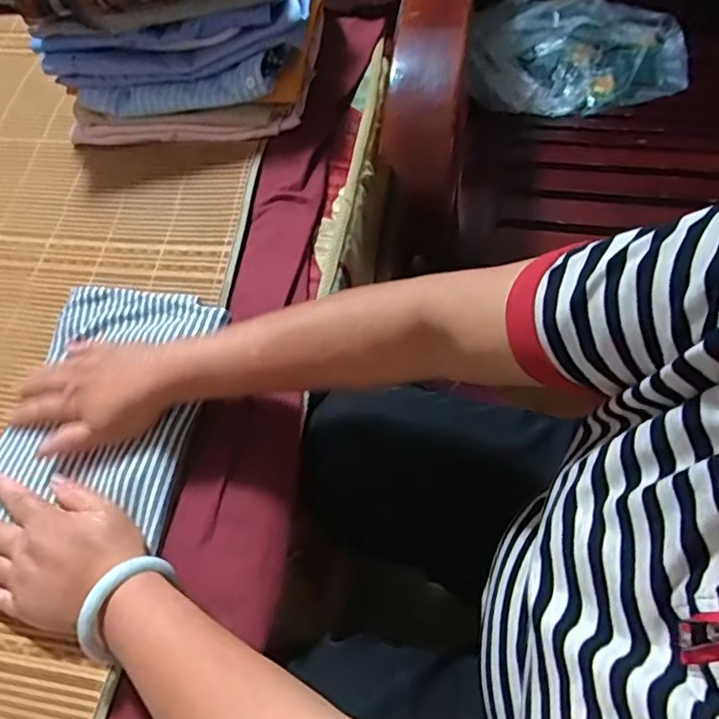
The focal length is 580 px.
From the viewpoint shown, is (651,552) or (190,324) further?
(190,324)

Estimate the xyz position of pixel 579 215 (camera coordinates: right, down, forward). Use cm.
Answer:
(26.4, -17.3, 69.1)

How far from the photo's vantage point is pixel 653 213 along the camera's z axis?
0.707 m

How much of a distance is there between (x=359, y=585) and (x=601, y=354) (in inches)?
14.54

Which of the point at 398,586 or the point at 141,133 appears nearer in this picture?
the point at 398,586

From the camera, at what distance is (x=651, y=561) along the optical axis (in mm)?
279

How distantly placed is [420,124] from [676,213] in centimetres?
36.0

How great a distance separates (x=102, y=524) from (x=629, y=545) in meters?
0.371

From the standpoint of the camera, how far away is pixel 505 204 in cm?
73.6

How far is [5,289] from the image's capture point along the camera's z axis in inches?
24.68

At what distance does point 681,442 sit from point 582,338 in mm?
75

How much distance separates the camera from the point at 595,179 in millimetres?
727

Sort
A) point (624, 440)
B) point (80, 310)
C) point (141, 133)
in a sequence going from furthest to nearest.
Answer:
point (141, 133), point (80, 310), point (624, 440)

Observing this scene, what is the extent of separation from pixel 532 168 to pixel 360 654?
59.9cm

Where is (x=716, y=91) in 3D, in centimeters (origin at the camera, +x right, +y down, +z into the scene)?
(49.8, -37.4, 79.7)

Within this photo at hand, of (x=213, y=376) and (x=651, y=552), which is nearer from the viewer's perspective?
(x=651, y=552)

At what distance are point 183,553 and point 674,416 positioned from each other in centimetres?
36.8

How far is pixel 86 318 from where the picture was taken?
22.31 inches

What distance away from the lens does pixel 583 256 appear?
0.332 meters

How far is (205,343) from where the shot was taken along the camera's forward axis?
1.516 ft

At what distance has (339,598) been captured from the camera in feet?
1.898

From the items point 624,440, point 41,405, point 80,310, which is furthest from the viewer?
point 80,310

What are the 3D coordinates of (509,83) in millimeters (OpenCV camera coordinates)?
(203, -375, 778)
